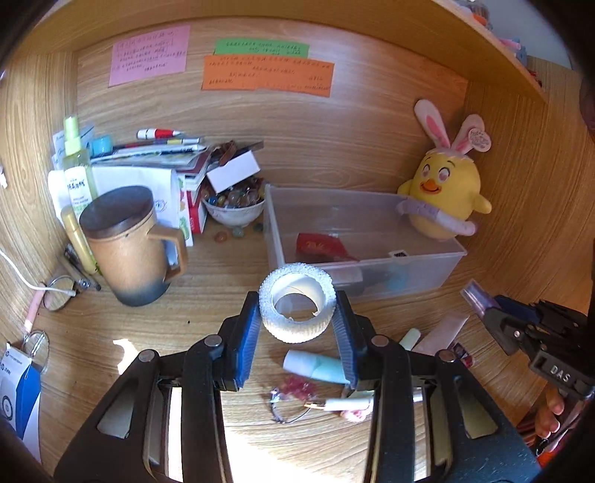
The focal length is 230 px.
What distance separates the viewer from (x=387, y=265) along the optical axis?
222 millimetres

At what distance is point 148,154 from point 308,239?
239 millimetres

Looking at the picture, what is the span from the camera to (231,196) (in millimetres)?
309

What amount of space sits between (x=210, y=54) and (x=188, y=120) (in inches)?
4.59

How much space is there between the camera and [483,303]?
0.478 feet

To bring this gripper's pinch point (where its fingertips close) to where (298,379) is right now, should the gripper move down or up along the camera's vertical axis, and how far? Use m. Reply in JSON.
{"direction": "down", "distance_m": 0.092}

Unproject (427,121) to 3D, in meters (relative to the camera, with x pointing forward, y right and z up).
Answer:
(0.349, 0.255, 0.233)

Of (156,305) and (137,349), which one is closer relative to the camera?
(137,349)

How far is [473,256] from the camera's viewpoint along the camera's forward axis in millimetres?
374

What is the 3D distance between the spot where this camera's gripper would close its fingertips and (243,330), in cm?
5.3

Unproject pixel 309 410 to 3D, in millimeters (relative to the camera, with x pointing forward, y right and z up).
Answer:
(160, 11, -150)

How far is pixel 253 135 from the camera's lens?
1.144 ft

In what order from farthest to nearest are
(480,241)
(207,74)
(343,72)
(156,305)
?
(480,241) → (343,72) → (207,74) → (156,305)

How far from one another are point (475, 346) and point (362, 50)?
48.6 centimetres

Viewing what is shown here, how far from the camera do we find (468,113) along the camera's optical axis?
0.337 m

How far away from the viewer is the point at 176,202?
255 mm

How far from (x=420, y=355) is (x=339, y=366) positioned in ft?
0.449

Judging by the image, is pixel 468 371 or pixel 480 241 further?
pixel 480 241

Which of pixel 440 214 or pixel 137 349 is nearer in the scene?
pixel 137 349

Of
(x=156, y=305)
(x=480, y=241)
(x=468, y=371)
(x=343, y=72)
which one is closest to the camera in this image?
(x=468, y=371)

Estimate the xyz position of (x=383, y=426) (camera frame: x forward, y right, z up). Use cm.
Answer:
(3.9, 2.1, -4.6)

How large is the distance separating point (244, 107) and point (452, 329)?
432 millimetres

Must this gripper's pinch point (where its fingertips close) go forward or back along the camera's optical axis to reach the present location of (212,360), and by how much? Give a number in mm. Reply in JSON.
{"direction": "back", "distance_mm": 65}

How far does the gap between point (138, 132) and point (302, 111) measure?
0.285 meters

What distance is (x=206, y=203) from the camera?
31.1cm

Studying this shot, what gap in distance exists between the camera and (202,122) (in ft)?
1.034

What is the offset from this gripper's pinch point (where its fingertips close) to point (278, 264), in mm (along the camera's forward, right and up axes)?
(65, -16, 14)
